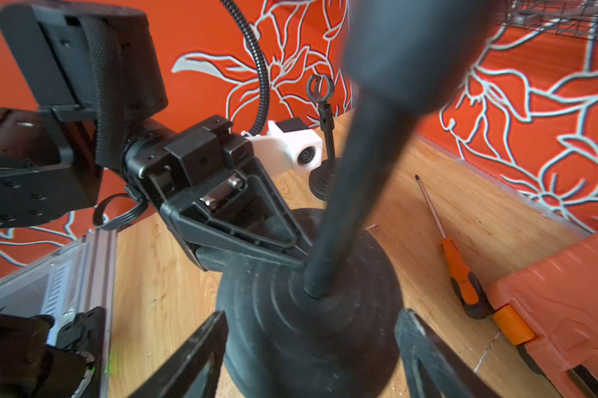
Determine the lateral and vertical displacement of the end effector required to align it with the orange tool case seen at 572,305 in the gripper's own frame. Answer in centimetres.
Right by 28.8 centimetres, down by 12.7 centimetres
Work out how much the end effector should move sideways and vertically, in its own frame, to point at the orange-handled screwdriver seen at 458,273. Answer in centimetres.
Right by 20.4 centimetres, down by 14.7 centimetres
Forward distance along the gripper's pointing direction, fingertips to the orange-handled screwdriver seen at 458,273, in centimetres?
17.7 centimetres
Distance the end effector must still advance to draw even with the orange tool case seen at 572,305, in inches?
4.5 inches
